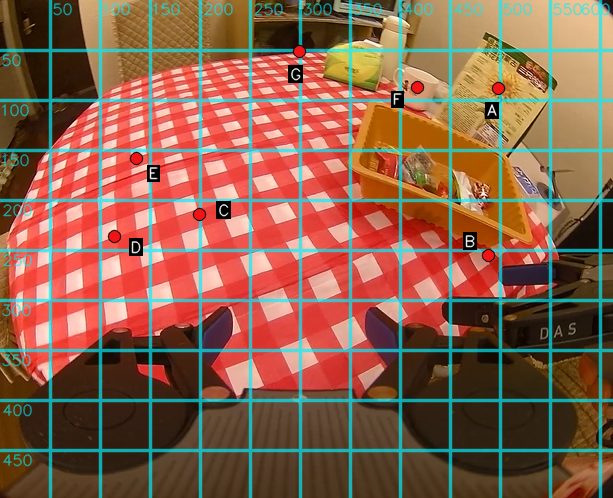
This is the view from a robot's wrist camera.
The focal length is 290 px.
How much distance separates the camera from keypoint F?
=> 21.1 in
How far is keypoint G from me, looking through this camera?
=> 50.4 in
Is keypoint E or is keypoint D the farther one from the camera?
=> keypoint E
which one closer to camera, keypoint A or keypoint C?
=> keypoint C
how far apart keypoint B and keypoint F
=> 16.2 in
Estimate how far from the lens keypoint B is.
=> 14.0 in
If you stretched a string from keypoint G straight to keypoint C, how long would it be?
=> 53.6 in
